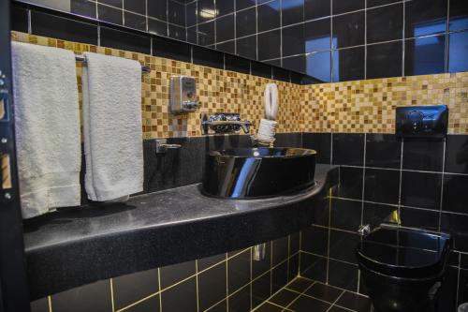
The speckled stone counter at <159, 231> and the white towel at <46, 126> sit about 0.5 m from each other.
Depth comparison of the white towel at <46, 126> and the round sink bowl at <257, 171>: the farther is the round sink bowl.
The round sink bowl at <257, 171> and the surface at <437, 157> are 1.2 m apart.
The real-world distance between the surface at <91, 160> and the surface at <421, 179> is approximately 1.8 m.
